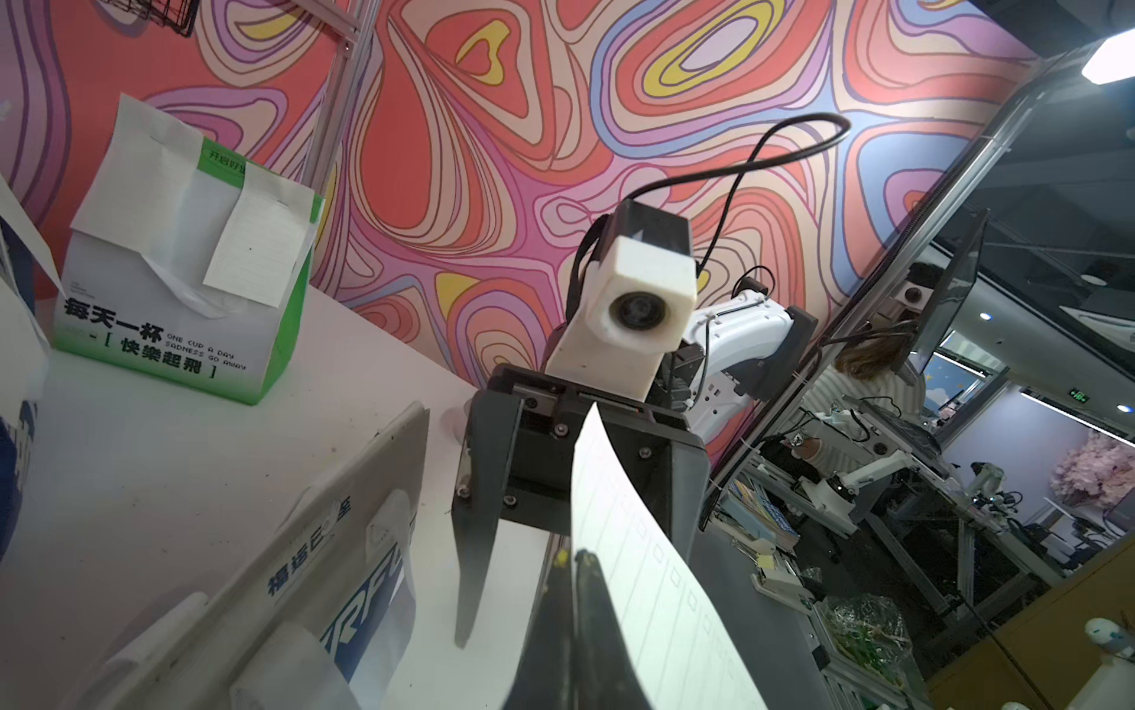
<question>How far off is the white receipt seen at (266,228) from whoever took this picture?</question>
<answer>about 45.9 centimetres</answer>
<question>Compute the real length of the white receipt seen at (266,228).</question>
<answer>about 13.7 centimetres</answer>
